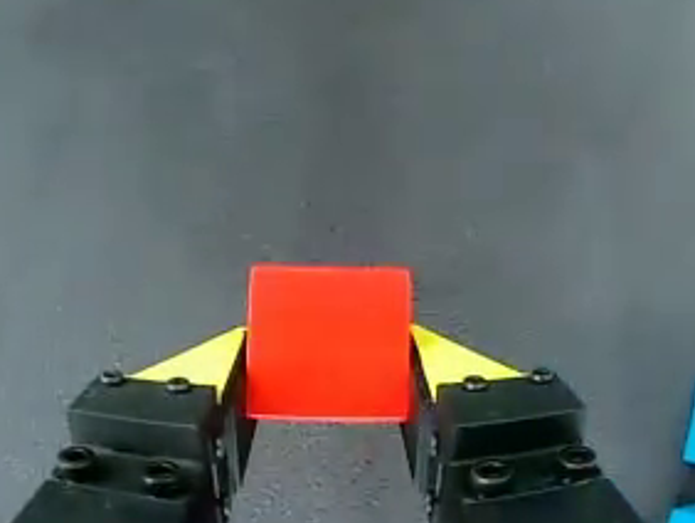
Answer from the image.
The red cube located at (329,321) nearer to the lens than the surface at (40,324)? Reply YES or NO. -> YES
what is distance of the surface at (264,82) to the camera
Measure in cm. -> From the lens, the surface at (264,82) is about 14.8 cm away.
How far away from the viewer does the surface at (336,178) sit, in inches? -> Looking through the camera, the surface at (336,178) is about 5.7 in away.
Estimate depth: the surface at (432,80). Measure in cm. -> Measured from the camera, the surface at (432,80) is 15.1 cm away.
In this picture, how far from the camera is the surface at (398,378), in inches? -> Measured from the camera, the surface at (398,378) is 3.8 in away.
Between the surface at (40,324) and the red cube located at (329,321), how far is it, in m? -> The vector from the red cube located at (329,321) to the surface at (40,324) has a length of 0.094 m.
